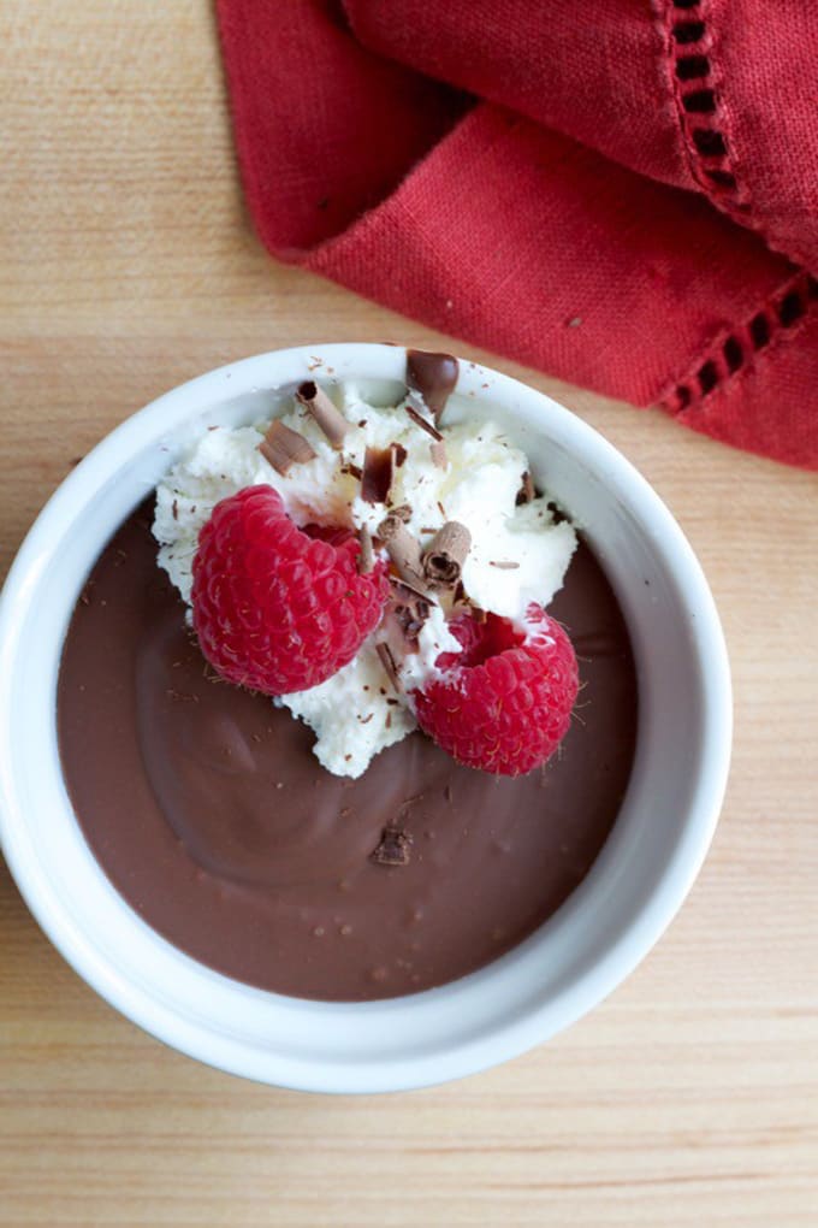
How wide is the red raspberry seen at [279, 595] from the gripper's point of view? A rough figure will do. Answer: Width-wise, the red raspberry seen at [279, 595] comes in at 0.02 m.
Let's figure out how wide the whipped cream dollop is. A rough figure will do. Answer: The width across the whipped cream dollop works out to 0.05 m.
